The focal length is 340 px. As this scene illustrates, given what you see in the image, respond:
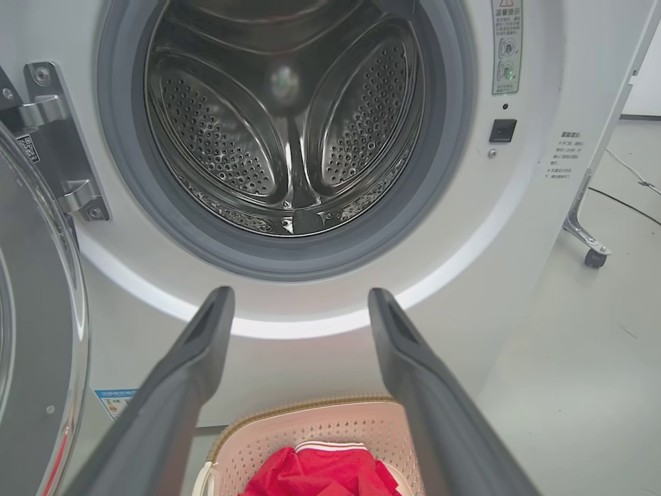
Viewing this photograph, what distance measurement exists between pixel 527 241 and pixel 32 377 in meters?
0.45

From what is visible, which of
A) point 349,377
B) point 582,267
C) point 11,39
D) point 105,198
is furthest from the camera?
point 582,267

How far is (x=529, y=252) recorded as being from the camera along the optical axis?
37.7 cm

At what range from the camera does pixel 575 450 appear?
1.730ft

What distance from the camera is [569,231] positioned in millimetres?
1026

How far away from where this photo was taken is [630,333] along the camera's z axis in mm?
752

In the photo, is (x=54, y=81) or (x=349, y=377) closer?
(x=54, y=81)

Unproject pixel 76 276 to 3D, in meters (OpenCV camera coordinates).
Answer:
(-0.138, 0.016, 0.173)

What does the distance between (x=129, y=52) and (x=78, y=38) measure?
3.8cm

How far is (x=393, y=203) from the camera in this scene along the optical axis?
14.08 inches

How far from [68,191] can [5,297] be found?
104 millimetres

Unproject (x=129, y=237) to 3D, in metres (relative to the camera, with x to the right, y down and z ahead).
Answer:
(-0.202, -0.010, 0.325)

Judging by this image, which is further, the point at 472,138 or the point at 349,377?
the point at 349,377

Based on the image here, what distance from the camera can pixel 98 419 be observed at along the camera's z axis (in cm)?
46.4

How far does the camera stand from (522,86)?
11.51 inches

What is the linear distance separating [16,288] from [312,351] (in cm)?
30.4

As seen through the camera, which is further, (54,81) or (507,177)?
(507,177)

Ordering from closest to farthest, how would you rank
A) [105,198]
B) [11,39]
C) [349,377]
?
[11,39] < [105,198] < [349,377]

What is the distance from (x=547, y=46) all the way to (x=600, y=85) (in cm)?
5.9

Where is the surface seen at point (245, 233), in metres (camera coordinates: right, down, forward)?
(-0.098, -0.016, 0.383)

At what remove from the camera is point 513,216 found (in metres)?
0.34

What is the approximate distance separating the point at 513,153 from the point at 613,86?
0.09 meters

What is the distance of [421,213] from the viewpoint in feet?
1.14
